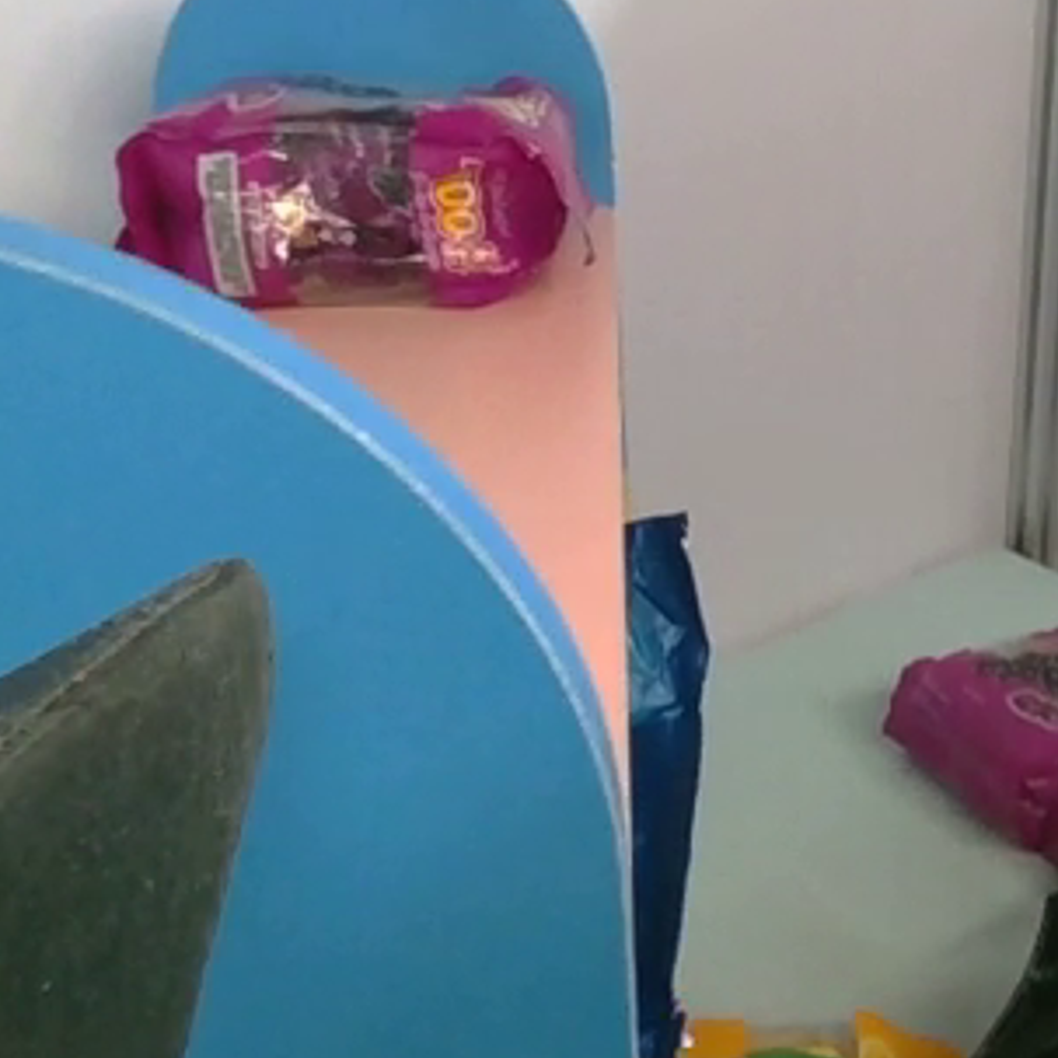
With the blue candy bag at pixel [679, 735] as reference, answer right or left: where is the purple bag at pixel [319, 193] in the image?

left

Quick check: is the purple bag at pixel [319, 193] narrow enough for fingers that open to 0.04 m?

nope

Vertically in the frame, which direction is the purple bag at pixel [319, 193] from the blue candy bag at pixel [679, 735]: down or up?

up

